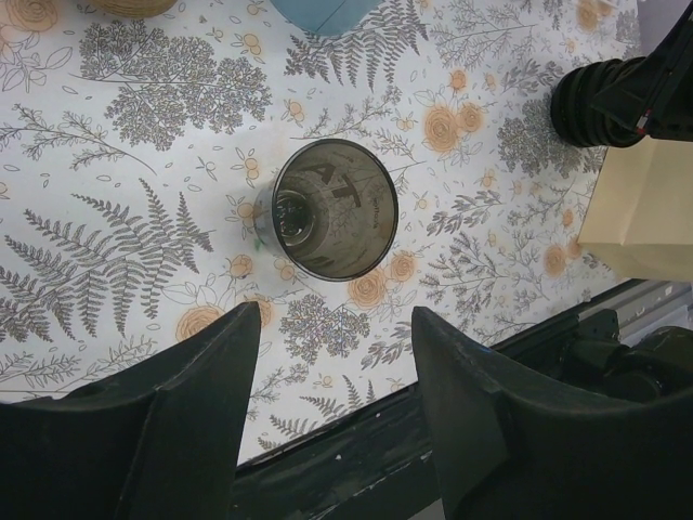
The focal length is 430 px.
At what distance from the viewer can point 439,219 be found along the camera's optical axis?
42.1 centimetres

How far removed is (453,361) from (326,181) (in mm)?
251

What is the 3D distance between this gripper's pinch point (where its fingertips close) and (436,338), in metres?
0.047

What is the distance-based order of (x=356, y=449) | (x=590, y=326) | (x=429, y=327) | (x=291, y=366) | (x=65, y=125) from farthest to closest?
(x=590, y=326) > (x=356, y=449) > (x=291, y=366) > (x=65, y=125) > (x=429, y=327)

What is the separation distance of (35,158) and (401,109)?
29.3cm

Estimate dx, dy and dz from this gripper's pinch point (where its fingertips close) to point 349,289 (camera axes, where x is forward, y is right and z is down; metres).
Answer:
(0.229, 0.011, 0.005)

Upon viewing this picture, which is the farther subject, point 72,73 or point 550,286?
point 550,286

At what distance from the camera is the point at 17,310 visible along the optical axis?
0.884 ft

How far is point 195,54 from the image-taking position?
311 mm

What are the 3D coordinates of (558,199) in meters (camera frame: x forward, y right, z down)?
(0.501, 0.262, -0.076)

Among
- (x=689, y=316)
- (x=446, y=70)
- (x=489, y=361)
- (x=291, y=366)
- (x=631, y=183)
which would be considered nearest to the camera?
(x=489, y=361)

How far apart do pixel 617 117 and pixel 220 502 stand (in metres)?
0.455

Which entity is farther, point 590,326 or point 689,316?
point 689,316

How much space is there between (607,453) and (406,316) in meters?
0.364

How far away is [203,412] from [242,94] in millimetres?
292

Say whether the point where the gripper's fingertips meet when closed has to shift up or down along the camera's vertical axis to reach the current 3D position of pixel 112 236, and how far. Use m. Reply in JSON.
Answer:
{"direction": "up", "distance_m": 0.037}

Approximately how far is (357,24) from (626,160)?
14.70 inches

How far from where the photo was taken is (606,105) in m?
0.406

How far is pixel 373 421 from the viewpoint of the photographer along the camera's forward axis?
39.7cm

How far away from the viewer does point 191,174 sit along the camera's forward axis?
1.030 feet

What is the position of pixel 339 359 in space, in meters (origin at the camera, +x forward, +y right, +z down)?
(0.377, 0.001, 0.084)

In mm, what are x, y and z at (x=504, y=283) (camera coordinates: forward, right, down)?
(466, 183, 21)

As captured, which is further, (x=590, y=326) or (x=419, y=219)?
(x=590, y=326)

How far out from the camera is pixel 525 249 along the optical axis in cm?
47.9

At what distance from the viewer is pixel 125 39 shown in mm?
290

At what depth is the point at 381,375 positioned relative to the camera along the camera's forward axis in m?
0.399

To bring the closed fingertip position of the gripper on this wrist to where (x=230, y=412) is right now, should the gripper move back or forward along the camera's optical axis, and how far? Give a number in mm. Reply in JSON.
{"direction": "back", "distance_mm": 37}
